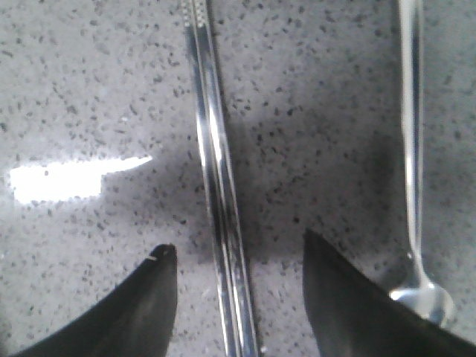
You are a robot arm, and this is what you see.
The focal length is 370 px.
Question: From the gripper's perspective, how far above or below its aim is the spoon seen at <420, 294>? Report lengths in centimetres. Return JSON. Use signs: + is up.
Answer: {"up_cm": -2.9}

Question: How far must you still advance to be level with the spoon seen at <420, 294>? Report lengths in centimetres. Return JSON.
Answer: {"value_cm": 2.6}

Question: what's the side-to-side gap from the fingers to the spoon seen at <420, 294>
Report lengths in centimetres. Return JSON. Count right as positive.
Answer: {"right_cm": 7.2}

